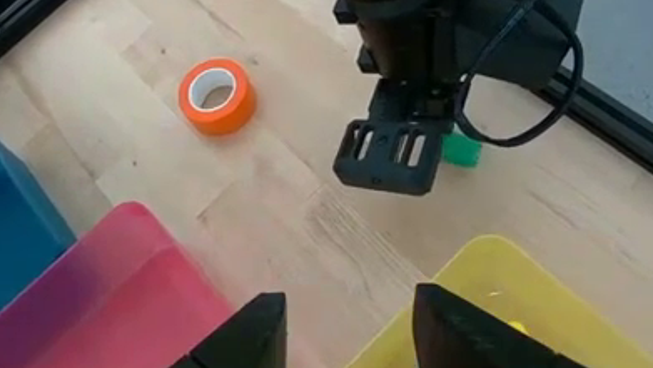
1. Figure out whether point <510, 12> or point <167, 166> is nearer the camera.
Point <510, 12>.
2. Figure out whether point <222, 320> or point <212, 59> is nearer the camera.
Point <222, 320>.
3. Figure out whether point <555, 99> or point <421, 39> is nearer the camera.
Point <421, 39>.
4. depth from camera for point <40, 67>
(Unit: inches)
21 in.
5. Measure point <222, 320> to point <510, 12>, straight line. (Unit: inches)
11 in.
